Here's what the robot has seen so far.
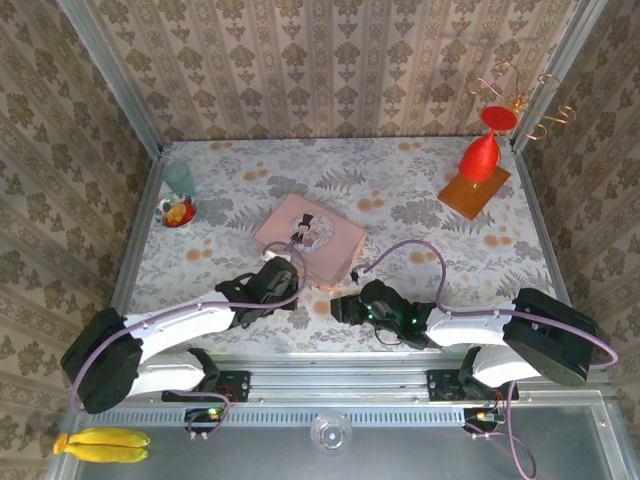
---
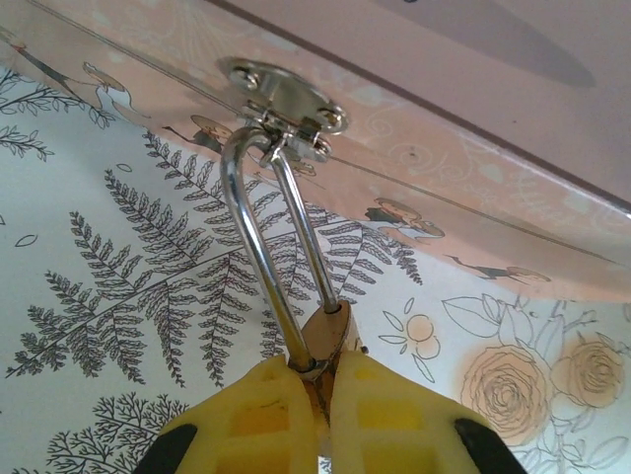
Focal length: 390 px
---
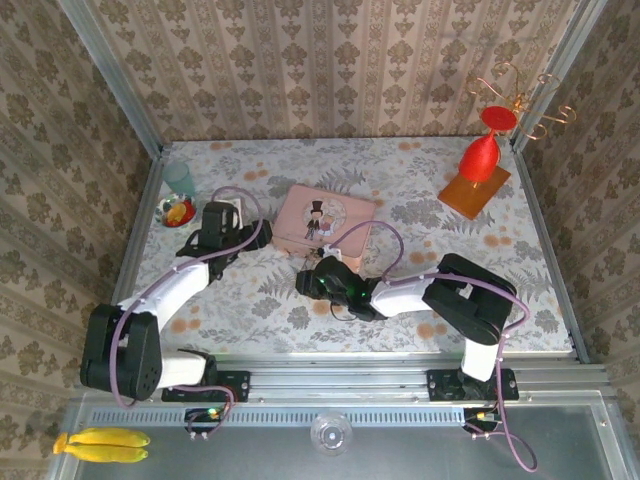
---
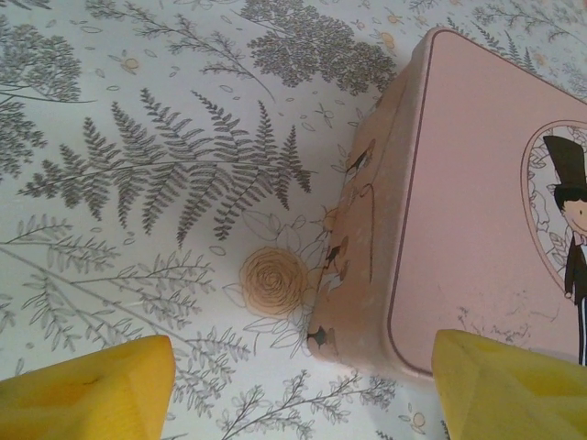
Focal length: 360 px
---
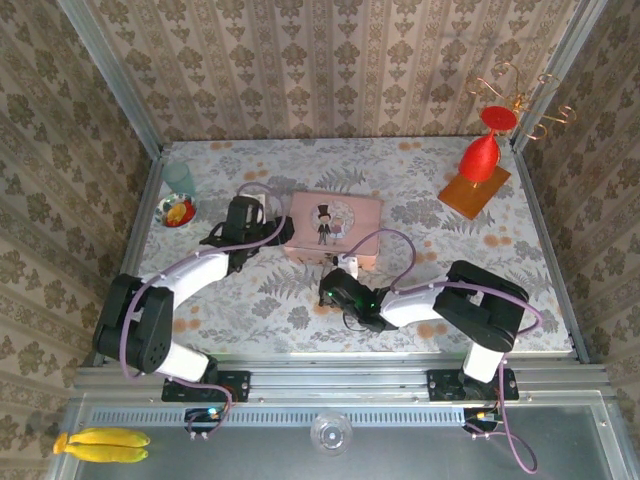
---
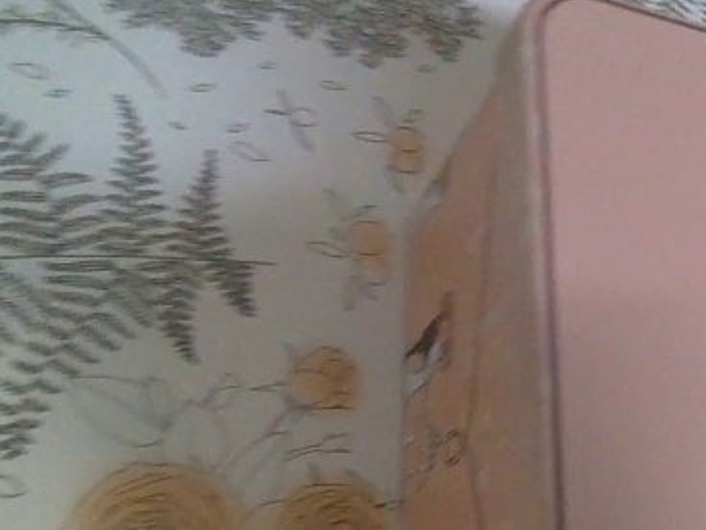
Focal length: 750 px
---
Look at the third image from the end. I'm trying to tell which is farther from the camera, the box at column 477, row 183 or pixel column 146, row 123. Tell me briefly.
The farther one is pixel column 146, row 123.
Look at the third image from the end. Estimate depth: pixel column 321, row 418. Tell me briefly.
Its depth is about 18.9 cm.
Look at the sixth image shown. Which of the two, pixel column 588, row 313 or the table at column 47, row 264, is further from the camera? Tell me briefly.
That would be the table at column 47, row 264.
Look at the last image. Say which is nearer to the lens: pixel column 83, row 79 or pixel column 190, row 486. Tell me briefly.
Pixel column 190, row 486 is closer to the camera.
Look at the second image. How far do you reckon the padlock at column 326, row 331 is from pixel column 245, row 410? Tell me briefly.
About 3.0 cm apart.
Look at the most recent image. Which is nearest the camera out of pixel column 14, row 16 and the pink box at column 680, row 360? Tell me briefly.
Should be the pink box at column 680, row 360.
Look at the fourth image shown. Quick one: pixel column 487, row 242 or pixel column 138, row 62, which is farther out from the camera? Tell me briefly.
Pixel column 138, row 62 is more distant.
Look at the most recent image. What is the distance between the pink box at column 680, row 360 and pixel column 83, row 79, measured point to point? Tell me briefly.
I'd say 17.3 cm.
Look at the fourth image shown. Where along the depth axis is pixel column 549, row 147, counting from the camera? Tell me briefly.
Close to 18.3 cm.
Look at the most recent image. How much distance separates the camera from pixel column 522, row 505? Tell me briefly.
Roughly 11.3 cm.
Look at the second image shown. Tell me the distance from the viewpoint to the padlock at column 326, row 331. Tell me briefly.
That's 9.4 cm.
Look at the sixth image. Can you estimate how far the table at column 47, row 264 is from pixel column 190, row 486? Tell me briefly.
I'd say 6.6 cm.
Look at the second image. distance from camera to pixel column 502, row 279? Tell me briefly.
Roughly 14.3 cm from the viewpoint.
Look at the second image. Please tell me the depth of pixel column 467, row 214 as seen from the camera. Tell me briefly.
Its depth is about 10.2 cm.
